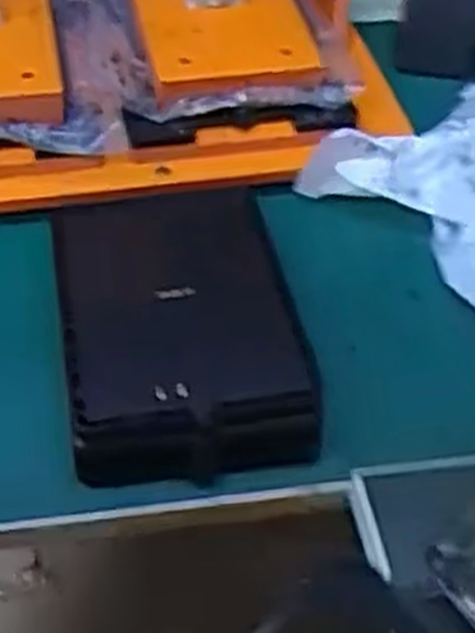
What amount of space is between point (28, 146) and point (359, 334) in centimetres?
22.0

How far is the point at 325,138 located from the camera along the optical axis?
602mm

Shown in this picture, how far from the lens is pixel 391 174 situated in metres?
0.605

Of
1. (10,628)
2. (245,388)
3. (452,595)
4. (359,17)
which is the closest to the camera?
(452,595)

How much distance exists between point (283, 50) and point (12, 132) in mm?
174

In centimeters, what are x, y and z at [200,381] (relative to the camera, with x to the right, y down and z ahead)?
(-1.8, 3.1, 48.3)

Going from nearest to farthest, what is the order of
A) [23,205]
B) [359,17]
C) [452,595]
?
[452,595] < [23,205] < [359,17]

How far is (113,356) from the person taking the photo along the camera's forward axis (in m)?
0.493

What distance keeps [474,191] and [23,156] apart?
26.8cm

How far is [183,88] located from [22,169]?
0.109 metres

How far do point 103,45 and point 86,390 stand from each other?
0.261 metres

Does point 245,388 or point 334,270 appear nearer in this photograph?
point 245,388

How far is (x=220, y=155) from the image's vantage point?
2.019ft

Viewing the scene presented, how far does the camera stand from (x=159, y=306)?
1.712 feet

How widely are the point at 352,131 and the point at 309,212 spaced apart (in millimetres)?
55

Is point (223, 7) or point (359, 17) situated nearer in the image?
point (223, 7)

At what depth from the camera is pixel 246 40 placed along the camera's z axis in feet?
2.033

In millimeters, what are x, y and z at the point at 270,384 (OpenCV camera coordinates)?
(16, 32, 483)

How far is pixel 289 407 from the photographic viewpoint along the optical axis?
1.571 feet

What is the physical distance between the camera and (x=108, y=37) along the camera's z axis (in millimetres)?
644

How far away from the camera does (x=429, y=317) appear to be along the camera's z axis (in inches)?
22.13

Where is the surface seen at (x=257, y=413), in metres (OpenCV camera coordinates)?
(0.009, 0.045, 0.481)

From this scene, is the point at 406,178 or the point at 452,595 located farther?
the point at 406,178
